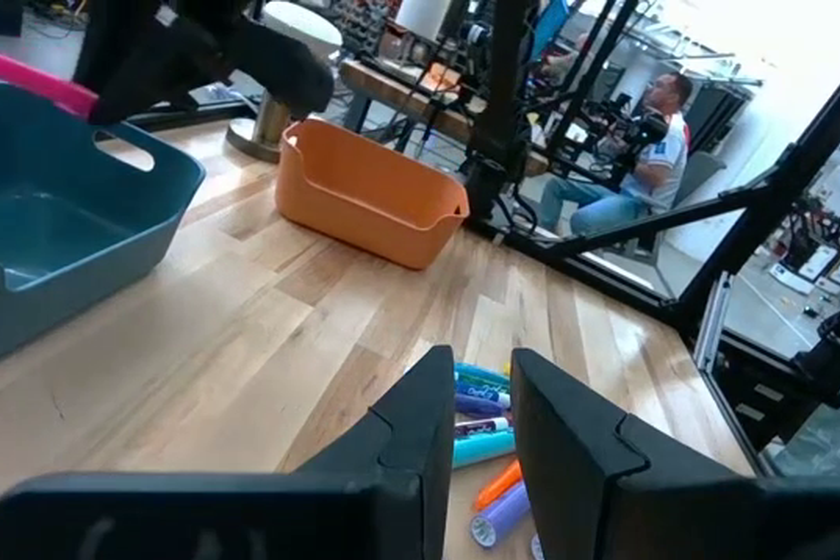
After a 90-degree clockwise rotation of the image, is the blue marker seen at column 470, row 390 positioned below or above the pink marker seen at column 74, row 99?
below
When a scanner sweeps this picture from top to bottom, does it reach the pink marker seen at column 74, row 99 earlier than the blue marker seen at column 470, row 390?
yes
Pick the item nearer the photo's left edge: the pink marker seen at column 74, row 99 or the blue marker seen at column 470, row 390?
the pink marker
